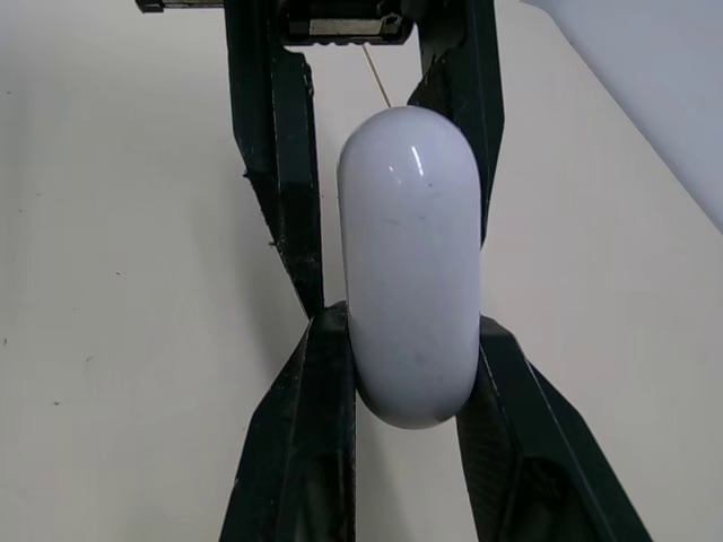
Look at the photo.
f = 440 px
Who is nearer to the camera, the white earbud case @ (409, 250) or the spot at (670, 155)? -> white earbud case @ (409, 250)
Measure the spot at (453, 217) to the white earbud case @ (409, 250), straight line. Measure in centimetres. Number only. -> 0.8
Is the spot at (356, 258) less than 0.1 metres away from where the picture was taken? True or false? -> True.
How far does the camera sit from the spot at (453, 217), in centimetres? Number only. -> 6.5
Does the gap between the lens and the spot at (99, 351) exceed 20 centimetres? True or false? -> False.
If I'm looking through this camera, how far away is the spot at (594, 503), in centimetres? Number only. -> 5.6
